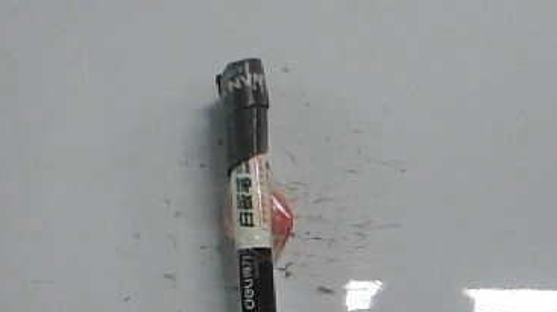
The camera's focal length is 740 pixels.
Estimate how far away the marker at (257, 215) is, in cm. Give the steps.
Real size ≈ 1.7 cm
Edges: (231, 217), (272, 214)
Size in the image = √((272 - 231)² + (217 - 214)²) = 41 px
Distance from the camera = focal length · real size / size in the image = 740 · 1.7 / 41 = 30.7 cm
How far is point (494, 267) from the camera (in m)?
0.32
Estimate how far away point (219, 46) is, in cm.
33.6
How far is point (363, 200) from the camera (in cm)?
32.7
